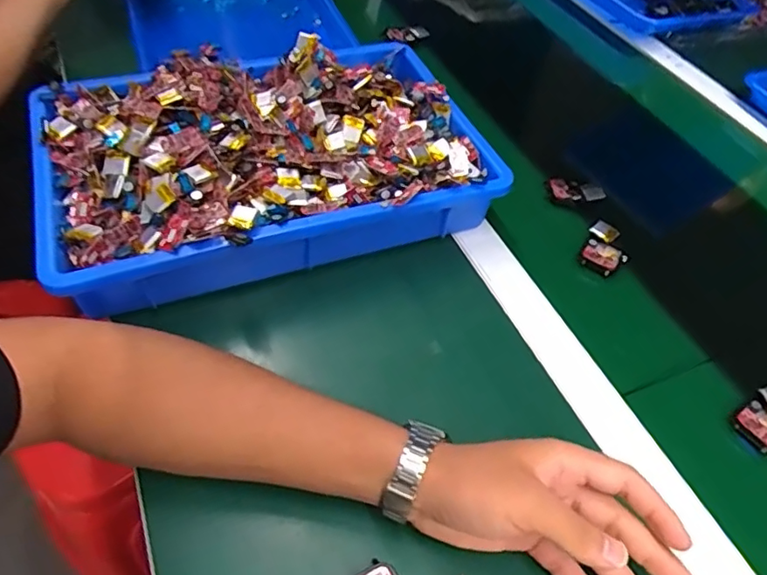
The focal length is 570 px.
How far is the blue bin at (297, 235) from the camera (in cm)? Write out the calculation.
Edge pixels: (34, 232), (511, 169)
True size ≈ 43.3 cm
Size in the image = √((511 - 34)² + (232 - 169)²) = 481 px
Distance = focal length · true size / size in the image = 570 · 43.3 / 481 = 51.3 cm
